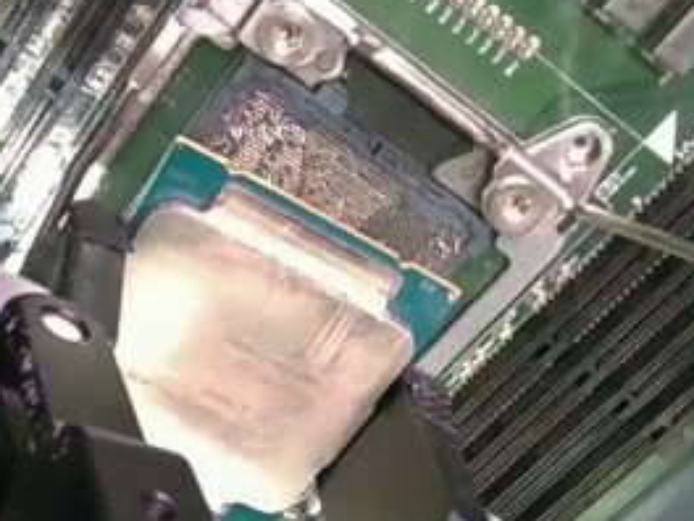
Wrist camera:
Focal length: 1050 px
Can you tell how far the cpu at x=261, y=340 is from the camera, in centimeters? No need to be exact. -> around 14 cm
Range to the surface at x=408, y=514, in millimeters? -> around 134 mm
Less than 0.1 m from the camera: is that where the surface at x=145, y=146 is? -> no
